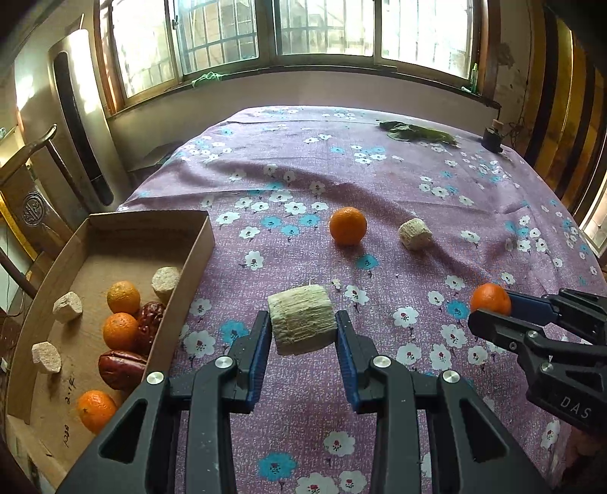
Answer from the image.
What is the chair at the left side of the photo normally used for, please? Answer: Sitting on
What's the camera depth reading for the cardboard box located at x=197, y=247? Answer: 18.7 centimetres
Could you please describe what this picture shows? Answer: A gripper holds a pale, textured block above a purple floral tablecloth, with orange fruits, a second gripper and an open box of assorted items nearby.
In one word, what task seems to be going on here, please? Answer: Sorting
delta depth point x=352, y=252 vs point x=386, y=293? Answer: 3.3 centimetres
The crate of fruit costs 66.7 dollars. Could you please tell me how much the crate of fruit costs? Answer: The crate of fruit costs 66.7 dollars.
